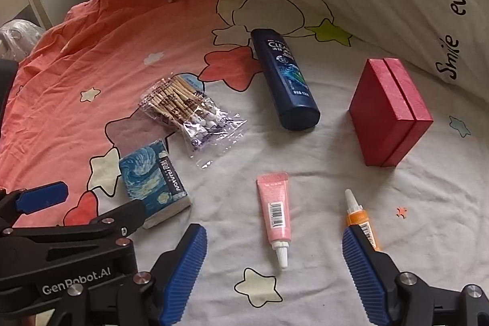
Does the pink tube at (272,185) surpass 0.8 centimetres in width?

yep

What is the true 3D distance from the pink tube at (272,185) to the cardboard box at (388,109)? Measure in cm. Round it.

I'd say 11 centimetres.

